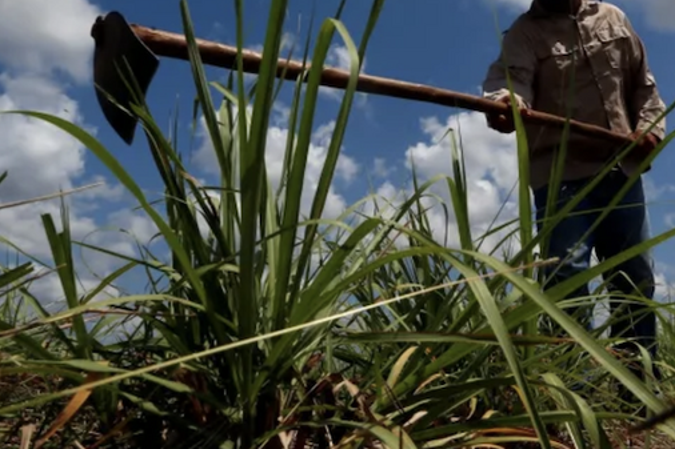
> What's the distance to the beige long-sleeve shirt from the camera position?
approx. 4.69m
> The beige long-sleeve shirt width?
approx. 0.66m
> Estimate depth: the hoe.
approx. 2.78m
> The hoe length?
approx. 1.28m
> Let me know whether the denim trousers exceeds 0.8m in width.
no
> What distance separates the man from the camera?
approx. 4.71m
